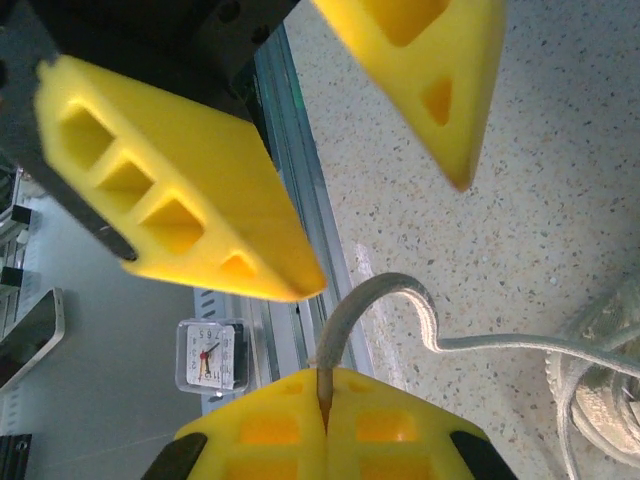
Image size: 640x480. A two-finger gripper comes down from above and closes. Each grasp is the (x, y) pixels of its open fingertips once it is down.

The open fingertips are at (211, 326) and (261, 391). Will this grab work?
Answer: No

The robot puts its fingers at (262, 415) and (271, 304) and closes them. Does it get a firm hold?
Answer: No

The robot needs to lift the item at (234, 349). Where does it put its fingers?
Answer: [[208, 313], [242, 400]]

